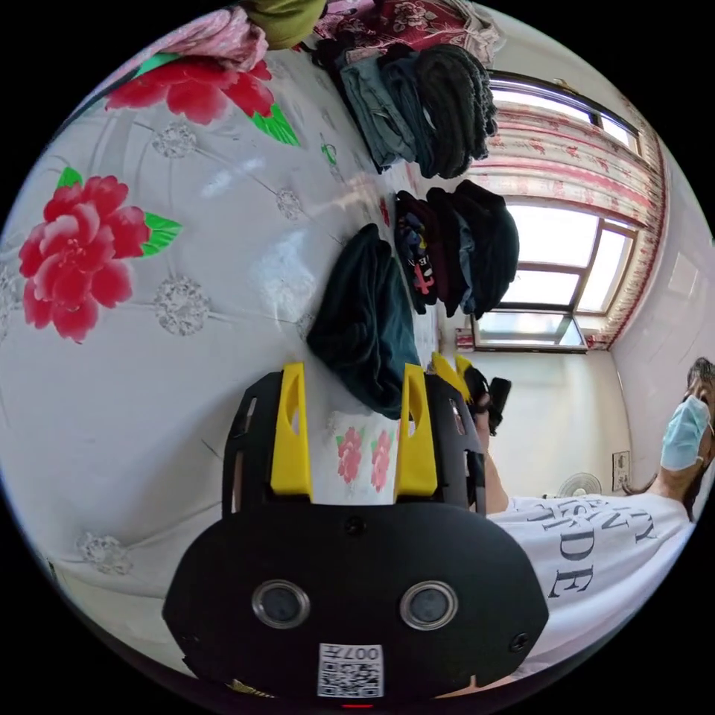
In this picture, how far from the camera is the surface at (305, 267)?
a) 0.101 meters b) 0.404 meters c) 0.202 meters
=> c) 0.202 meters
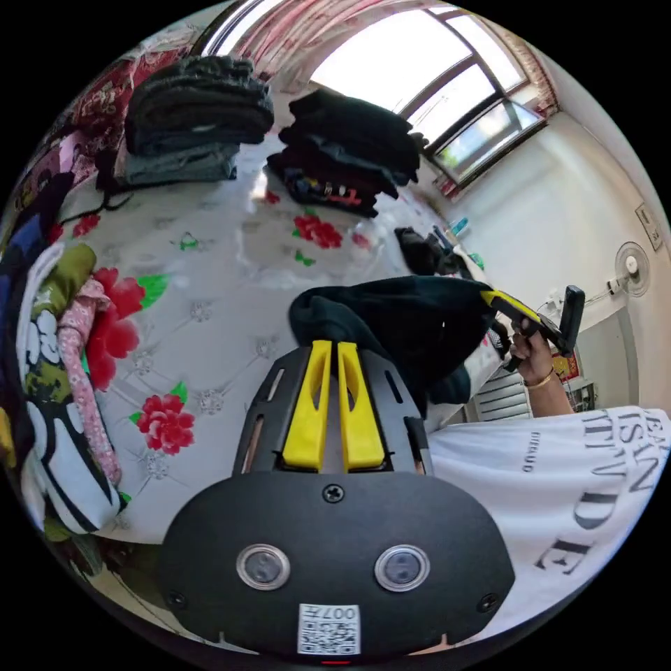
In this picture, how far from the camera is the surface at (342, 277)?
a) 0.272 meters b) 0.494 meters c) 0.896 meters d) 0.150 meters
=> b) 0.494 meters
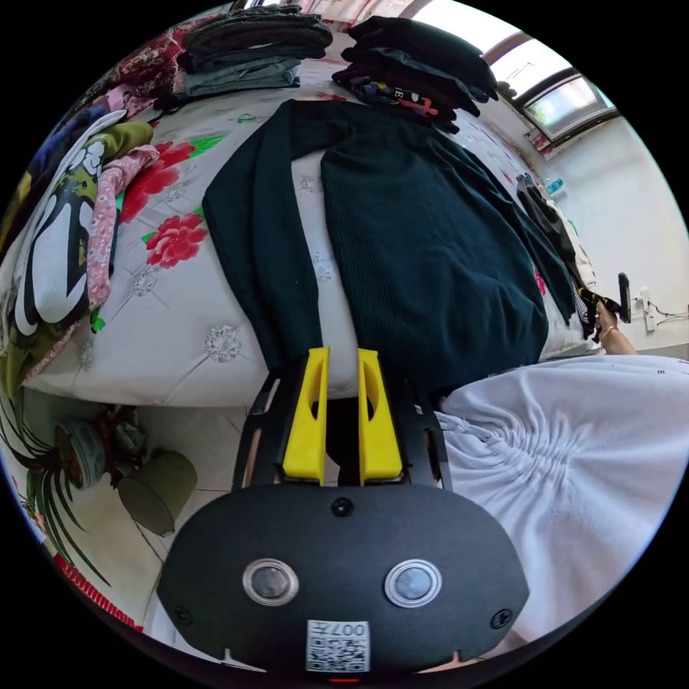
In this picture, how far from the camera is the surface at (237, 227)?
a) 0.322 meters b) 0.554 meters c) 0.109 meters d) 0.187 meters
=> d) 0.187 meters
